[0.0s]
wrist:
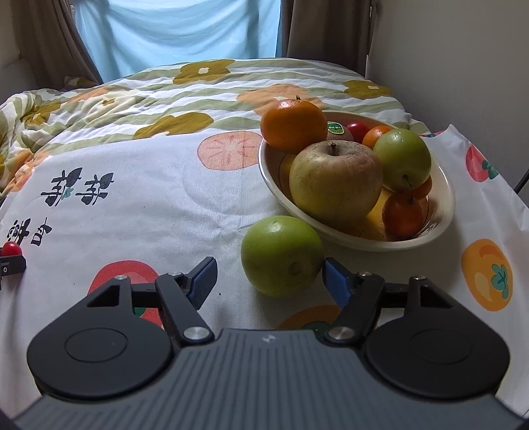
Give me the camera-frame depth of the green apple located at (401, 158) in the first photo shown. 17.4 cm
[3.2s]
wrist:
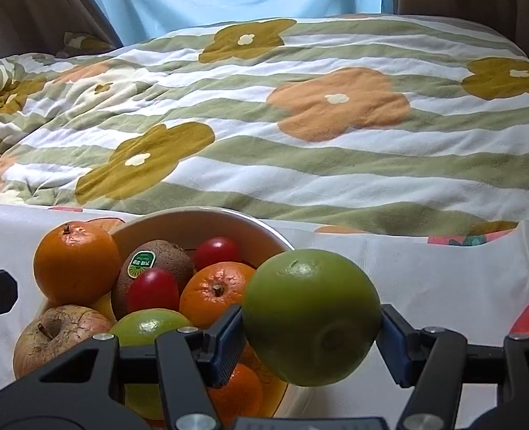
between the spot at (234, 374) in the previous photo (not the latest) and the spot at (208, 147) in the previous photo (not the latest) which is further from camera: The spot at (208, 147) in the previous photo (not the latest)
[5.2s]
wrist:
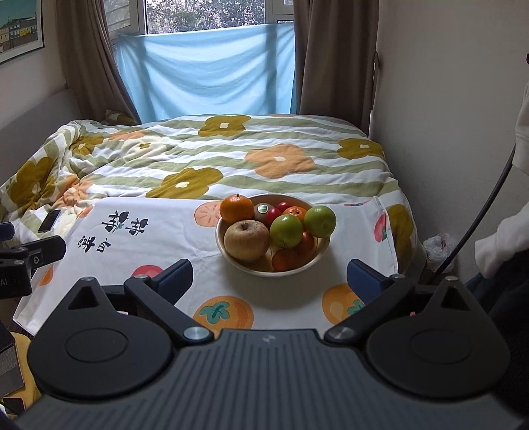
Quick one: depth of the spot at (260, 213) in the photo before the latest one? 57.0 cm
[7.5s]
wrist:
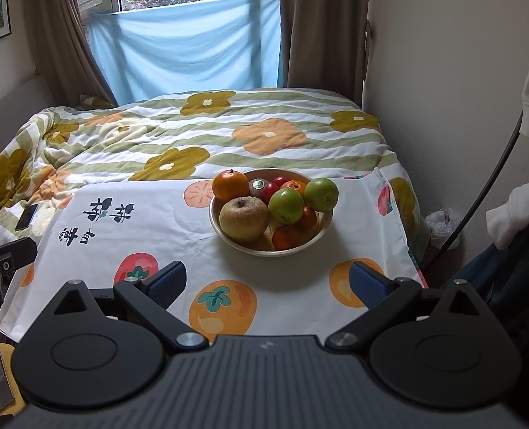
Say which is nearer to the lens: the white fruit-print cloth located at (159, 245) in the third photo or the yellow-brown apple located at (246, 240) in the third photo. The yellow-brown apple
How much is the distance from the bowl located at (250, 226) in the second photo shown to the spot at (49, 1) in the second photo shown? 181.7 cm
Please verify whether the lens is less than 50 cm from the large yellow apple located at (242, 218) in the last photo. Yes
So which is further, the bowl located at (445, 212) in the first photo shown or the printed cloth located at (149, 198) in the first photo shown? The printed cloth
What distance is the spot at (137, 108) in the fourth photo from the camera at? 121.4 cm
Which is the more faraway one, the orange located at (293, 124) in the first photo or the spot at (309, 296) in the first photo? The orange located at (293, 124) in the first photo
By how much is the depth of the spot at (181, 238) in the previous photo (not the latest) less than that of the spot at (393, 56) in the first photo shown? 50.0 cm
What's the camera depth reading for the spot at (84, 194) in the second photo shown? 71.2 cm
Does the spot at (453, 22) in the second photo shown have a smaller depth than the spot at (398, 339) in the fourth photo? No
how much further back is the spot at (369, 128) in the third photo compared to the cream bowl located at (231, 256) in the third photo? 108.9 cm
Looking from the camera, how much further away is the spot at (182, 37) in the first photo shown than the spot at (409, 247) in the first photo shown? 101.6 cm
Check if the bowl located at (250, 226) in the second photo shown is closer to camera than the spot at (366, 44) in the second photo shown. Yes
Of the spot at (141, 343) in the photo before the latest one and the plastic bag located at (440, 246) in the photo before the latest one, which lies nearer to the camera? The spot at (141, 343) in the photo before the latest one
